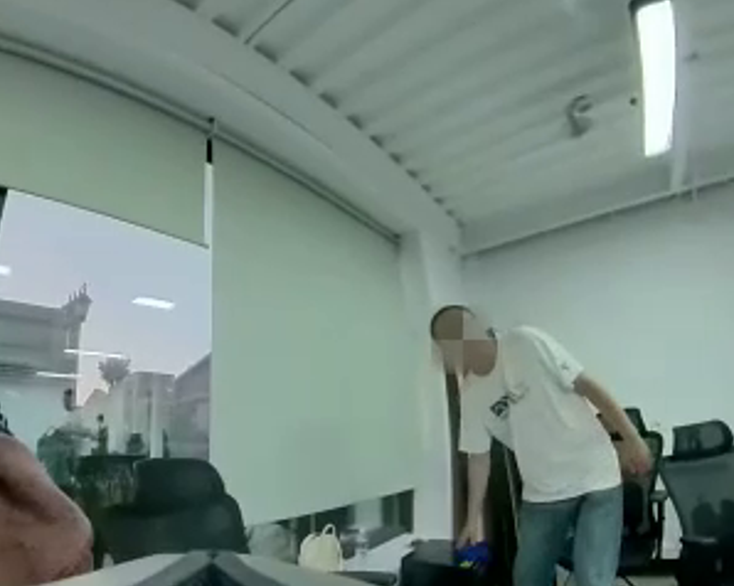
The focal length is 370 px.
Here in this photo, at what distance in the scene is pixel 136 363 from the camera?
3.857ft

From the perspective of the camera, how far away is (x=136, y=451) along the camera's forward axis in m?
1.079

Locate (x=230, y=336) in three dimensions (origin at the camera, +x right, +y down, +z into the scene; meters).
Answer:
(-0.560, 0.171, 1.482)

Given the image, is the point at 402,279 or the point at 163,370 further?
the point at 402,279

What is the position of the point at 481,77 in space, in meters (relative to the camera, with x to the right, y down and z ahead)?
(0.730, -1.265, 2.253)

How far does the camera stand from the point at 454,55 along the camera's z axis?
2.083 meters

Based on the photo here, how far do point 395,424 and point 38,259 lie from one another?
217.8 centimetres

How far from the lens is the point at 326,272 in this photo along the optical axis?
2.224 meters

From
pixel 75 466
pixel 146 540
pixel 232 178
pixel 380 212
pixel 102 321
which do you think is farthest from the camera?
pixel 380 212

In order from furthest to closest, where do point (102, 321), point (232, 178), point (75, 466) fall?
point (232, 178) > point (102, 321) > point (75, 466)

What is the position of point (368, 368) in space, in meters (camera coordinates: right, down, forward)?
(0.018, 0.448, 2.293)

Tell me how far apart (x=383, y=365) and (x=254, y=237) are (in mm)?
1183

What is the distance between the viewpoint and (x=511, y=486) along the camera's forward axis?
246.6cm

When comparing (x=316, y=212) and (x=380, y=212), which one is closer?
(x=316, y=212)

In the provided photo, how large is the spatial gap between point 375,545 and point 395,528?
0.396m

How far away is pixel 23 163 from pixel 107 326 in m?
0.675

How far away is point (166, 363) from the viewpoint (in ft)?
4.177

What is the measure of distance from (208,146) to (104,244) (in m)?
0.793

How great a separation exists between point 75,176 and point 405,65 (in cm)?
182.2

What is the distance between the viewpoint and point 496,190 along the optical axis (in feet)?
11.165

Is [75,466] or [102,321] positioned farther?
[102,321]

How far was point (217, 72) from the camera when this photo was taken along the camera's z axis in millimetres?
1602

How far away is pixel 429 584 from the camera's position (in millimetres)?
1578
